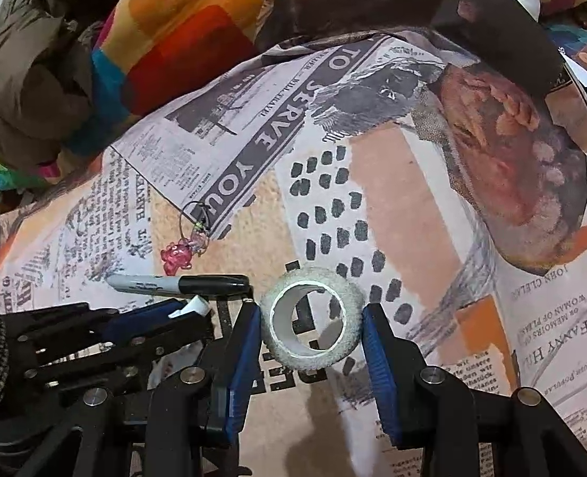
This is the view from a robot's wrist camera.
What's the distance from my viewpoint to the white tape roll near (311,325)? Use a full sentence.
The white tape roll near (311,325) appears at a camera distance of 178 mm.
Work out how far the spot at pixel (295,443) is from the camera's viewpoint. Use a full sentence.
The camera sees the spot at pixel (295,443) at a depth of 161 mm.
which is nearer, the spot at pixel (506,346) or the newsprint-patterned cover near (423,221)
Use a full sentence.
The spot at pixel (506,346) and the newsprint-patterned cover near (423,221) differ in depth, and the closer of them is the spot at pixel (506,346).
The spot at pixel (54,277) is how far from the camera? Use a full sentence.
The depth of the spot at pixel (54,277) is 288 mm.
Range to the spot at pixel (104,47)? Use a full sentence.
In camera coordinates, the spot at pixel (104,47) has a depth of 287 mm.
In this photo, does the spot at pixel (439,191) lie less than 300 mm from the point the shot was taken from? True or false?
True.
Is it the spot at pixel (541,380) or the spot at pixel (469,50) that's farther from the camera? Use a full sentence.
Of the spot at pixel (541,380) and the spot at pixel (469,50), the more remote from the camera is the spot at pixel (469,50).
